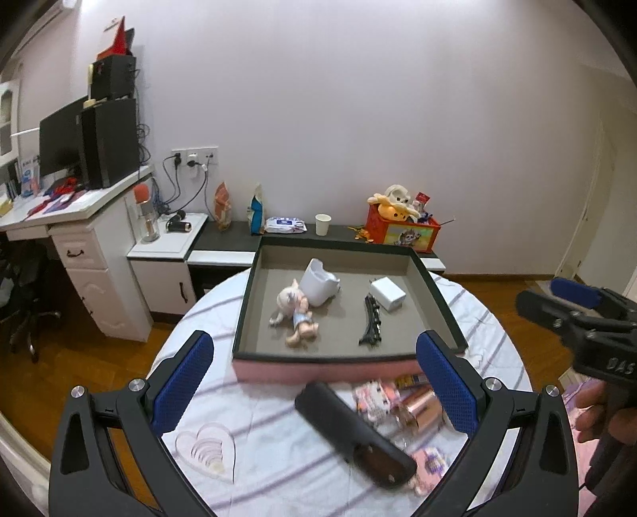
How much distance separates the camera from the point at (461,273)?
1650 millimeters

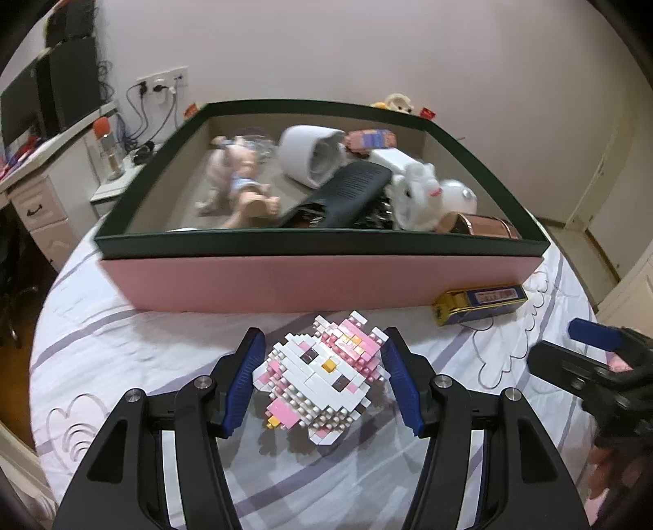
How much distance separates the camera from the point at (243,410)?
77 millimeters

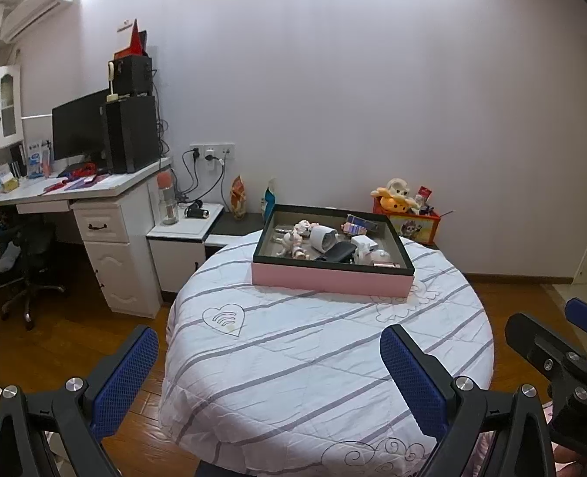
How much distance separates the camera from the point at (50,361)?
835 millimeters

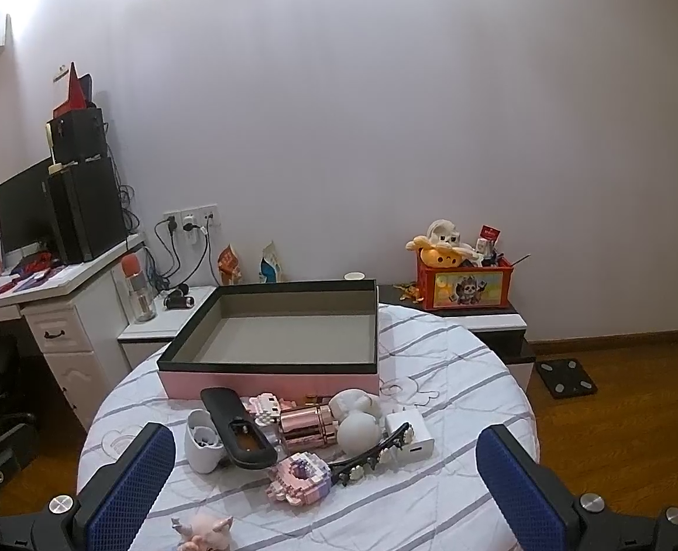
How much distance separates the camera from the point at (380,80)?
1200 millimeters

